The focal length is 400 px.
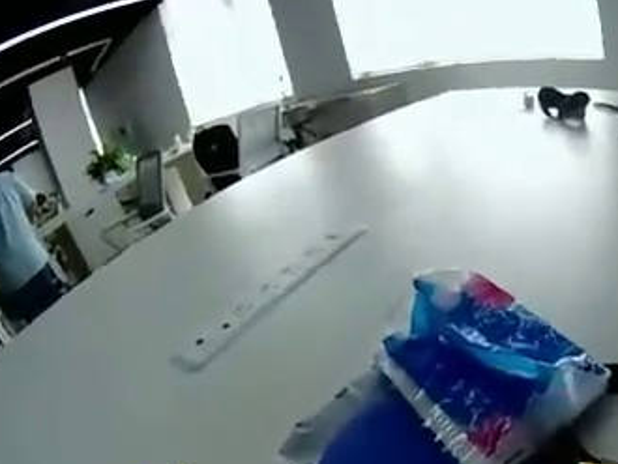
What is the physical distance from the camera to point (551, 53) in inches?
71.95

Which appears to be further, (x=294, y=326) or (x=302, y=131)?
(x=302, y=131)

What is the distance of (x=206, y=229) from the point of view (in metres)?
0.776

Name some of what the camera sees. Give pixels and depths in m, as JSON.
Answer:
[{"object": "white table", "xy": [482, 203], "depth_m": 0.513}, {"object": "power strip", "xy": [266, 296], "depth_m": 0.450}, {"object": "blue packet", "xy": [482, 371], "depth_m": 0.197}]

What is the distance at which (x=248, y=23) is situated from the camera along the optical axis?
3.253m

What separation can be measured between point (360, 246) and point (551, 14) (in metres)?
2.186

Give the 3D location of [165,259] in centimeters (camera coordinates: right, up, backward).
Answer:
(-26.6, -4.1, -70.2)

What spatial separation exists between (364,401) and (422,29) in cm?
265.4

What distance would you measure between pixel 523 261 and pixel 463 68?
2.264 m

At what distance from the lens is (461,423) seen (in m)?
0.191

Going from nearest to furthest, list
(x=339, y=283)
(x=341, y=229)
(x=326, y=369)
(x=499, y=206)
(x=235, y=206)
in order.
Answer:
1. (x=326, y=369)
2. (x=339, y=283)
3. (x=499, y=206)
4. (x=341, y=229)
5. (x=235, y=206)

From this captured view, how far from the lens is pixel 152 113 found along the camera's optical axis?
472.8 centimetres

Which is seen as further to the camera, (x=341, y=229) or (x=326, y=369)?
(x=341, y=229)

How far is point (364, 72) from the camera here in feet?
9.102

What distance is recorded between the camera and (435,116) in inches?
47.37

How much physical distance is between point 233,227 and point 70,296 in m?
0.396

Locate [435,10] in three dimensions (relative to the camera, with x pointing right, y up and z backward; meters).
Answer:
(0.740, 1.491, -2.215)

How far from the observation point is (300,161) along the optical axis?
1.080m
